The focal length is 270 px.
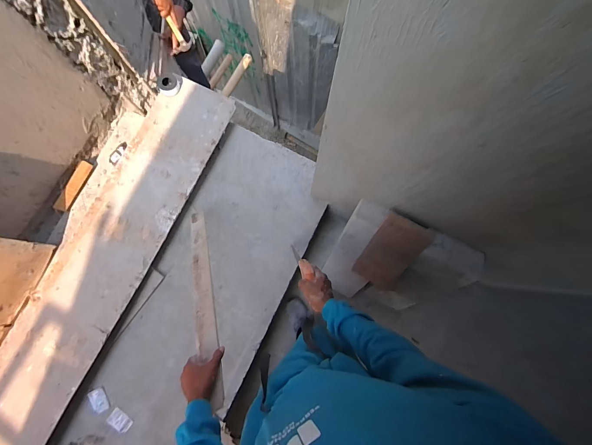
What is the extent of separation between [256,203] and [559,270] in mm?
1038

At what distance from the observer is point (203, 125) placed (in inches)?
44.76

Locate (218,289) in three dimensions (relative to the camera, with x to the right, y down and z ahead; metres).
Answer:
(-0.324, 0.279, 1.113)

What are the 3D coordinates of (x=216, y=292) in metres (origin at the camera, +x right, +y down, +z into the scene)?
(-0.328, 0.290, 1.110)

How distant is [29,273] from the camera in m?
1.03

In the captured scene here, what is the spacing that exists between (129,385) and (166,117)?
1096 millimetres

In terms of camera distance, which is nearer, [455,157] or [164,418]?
[455,157]

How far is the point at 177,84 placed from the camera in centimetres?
115.5

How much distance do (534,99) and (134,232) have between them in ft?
4.02

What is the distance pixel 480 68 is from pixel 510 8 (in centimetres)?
7.4

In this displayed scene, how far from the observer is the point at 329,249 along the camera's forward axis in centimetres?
138.7

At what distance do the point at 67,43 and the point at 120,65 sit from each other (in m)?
0.23

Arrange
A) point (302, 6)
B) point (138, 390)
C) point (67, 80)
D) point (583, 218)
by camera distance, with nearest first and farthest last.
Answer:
point (583, 218)
point (67, 80)
point (138, 390)
point (302, 6)

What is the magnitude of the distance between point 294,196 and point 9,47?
3.290 ft

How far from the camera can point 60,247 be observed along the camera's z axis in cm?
108.8

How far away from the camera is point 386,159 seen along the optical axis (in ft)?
2.10

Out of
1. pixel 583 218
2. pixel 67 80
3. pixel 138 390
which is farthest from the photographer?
pixel 138 390

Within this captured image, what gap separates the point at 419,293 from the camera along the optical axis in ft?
3.47

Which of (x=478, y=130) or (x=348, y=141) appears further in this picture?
(x=348, y=141)

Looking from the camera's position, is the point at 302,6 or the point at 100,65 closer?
the point at 100,65

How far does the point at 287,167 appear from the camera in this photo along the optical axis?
1.20 m

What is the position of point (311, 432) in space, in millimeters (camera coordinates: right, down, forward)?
(16, 211, 270)

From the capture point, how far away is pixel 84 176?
3.751ft
